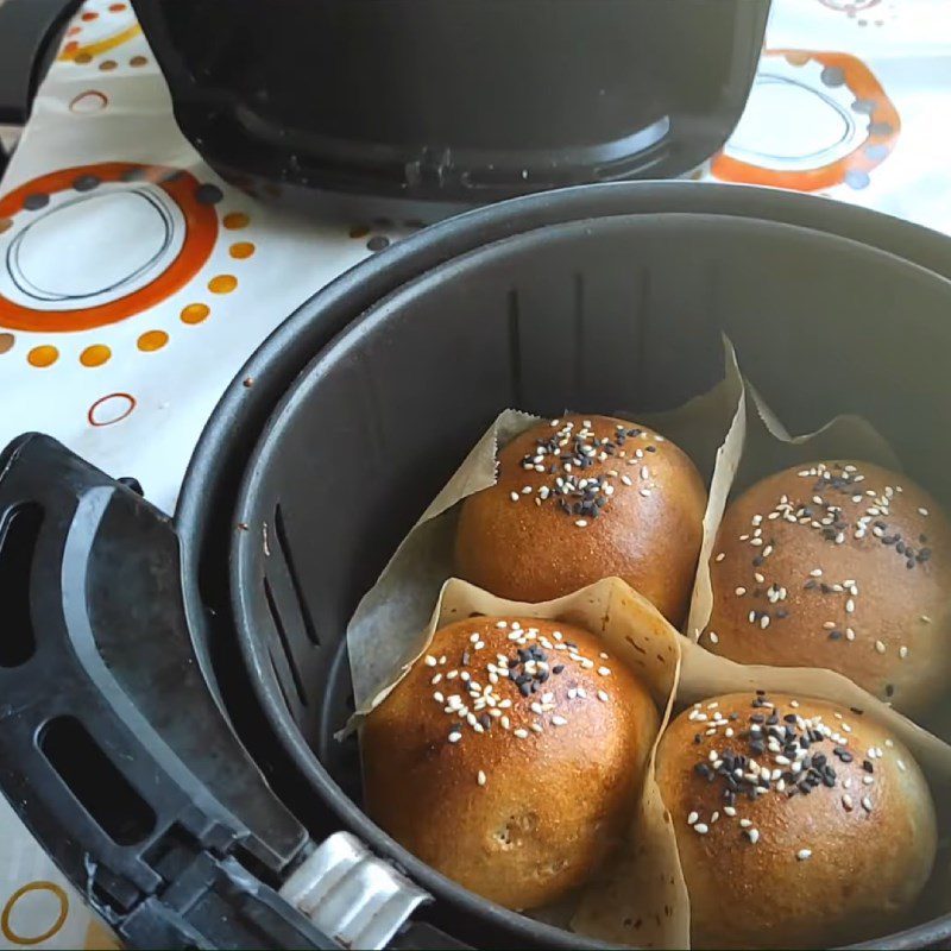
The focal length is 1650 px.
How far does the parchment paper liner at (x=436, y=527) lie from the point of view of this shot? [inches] 18.7 inches
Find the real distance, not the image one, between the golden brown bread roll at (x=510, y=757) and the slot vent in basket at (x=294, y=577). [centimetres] 8.0 centimetres
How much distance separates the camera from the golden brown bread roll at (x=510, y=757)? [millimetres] 394 millimetres
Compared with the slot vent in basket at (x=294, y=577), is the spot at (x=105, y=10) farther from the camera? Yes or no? yes
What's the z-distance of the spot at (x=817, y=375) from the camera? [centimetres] 46.1 centimetres
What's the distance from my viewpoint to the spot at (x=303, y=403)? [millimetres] 411 millimetres
